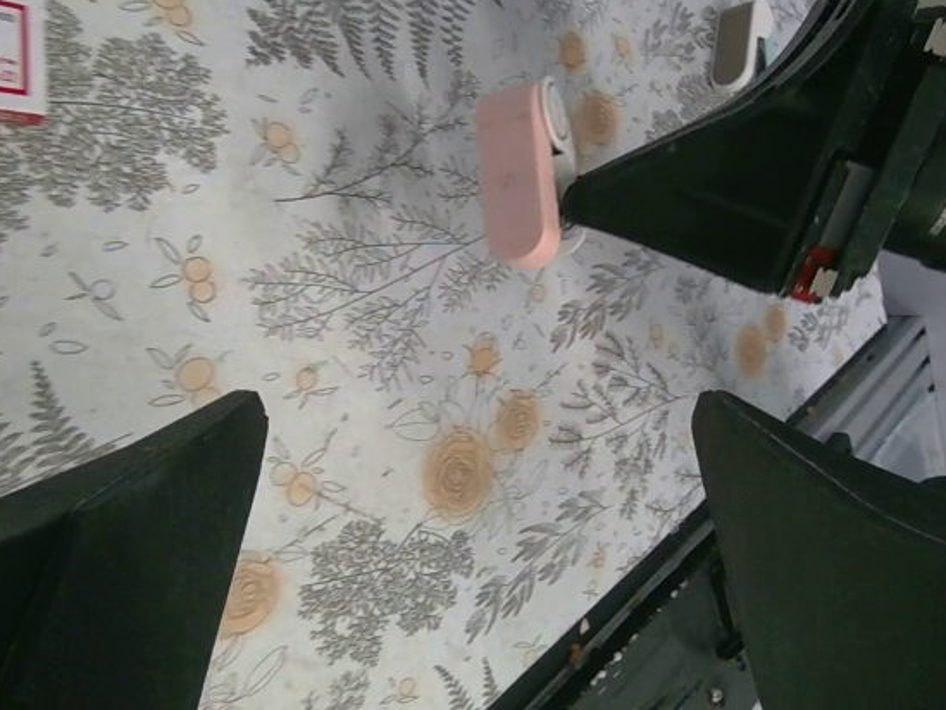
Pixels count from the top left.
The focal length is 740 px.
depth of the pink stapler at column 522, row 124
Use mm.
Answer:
About 243 millimeters
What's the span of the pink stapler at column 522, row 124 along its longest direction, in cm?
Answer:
About 6.1 centimeters
